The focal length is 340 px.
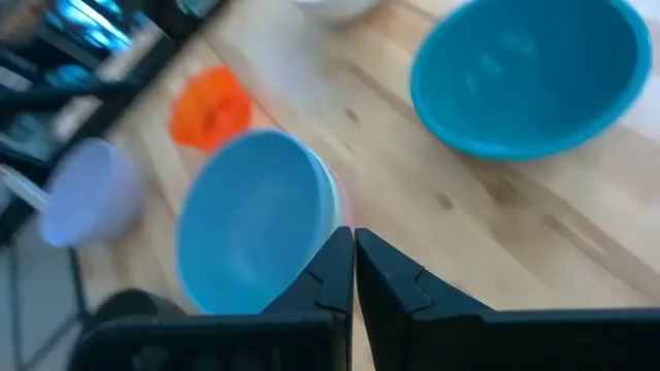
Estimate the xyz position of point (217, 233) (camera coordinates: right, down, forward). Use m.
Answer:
(-0.100, 0.044, 0.301)

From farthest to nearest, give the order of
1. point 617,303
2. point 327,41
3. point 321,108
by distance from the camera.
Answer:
point 327,41, point 321,108, point 617,303

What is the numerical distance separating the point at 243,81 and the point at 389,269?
461mm

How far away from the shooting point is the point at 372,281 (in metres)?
0.084

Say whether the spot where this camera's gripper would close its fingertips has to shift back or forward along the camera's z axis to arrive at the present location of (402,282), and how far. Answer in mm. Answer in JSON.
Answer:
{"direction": "back", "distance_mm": 39}

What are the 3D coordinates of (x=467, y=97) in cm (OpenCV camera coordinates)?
(12.8, -8.1, 31.0)

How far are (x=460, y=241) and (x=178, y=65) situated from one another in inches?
21.50

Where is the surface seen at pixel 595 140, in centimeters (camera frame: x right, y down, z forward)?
(21.0, -3.5, 26.2)

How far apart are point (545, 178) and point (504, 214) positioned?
4.3 cm

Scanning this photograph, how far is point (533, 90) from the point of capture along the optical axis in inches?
11.44

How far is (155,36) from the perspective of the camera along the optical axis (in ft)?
2.059

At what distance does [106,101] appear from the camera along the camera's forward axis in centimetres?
61.7

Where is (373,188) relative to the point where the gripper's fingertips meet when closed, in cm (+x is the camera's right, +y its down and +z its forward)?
(3.4, -1.5, 22.6)

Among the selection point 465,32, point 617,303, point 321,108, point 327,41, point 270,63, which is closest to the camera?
point 617,303

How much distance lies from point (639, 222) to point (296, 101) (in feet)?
1.139

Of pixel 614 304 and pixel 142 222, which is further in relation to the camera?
pixel 142 222

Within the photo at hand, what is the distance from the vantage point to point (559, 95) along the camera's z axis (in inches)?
10.83

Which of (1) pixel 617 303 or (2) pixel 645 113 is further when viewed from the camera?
(2) pixel 645 113

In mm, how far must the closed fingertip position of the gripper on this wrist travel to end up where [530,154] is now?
169

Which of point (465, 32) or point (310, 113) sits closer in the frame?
point (465, 32)

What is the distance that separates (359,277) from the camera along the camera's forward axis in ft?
0.315

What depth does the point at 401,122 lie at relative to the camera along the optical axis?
34.6cm

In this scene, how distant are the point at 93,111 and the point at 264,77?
398 mm

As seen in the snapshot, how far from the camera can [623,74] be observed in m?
0.219

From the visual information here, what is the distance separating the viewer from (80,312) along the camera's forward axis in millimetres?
472

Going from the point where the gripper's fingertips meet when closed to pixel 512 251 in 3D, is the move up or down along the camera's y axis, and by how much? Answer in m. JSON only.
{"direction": "down", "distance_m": 0.034}

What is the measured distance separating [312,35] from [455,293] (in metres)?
0.447
